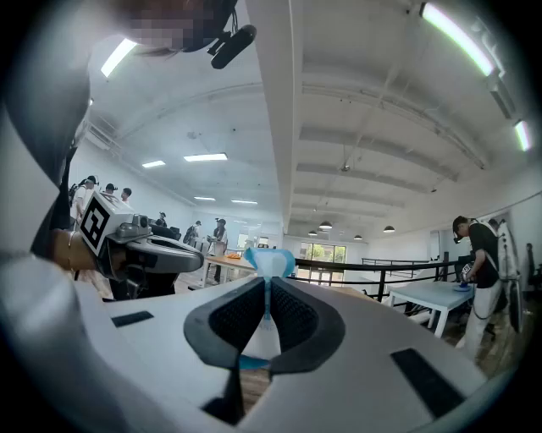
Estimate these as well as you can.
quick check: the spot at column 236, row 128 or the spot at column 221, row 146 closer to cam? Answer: the spot at column 236, row 128
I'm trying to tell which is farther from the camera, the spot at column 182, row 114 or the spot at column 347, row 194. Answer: the spot at column 347, row 194
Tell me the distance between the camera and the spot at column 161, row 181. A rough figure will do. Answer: approximately 4.8 m
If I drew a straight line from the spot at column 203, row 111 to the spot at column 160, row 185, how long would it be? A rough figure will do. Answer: approximately 4.5 m
